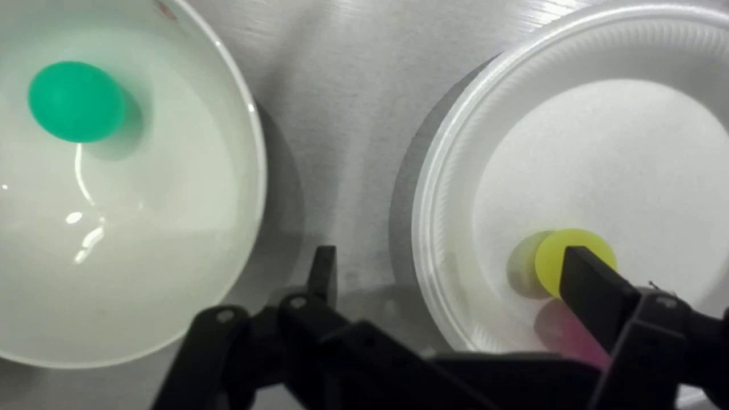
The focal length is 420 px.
How far does the spot at (279, 186) lie from the point of view of this shot?
Answer: 10 inches
Quick check: how far is the spot at (352, 307) from the spot at (383, 167)?
Answer: 4 inches
Assess if the spot at (506, 197) is at a larger distance from the camera than the spot at (308, 298).
Answer: yes
